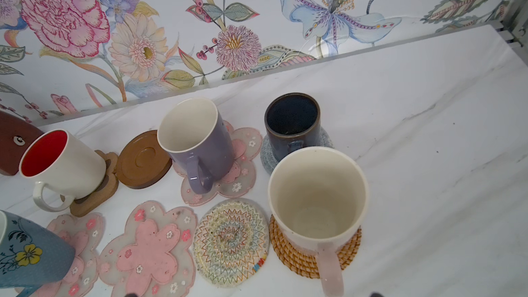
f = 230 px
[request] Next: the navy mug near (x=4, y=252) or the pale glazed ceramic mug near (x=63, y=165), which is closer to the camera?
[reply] Should be the navy mug.
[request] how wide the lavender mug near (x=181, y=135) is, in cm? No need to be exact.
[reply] 8cm, roughly.
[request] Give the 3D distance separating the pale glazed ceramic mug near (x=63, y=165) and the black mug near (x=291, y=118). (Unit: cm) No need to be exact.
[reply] The distance is about 34cm.
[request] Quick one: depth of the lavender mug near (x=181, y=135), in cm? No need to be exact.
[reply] The lavender mug near (x=181, y=135) sits about 33cm away.
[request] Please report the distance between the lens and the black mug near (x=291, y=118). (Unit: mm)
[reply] The black mug near (x=291, y=118) sits about 296mm away.
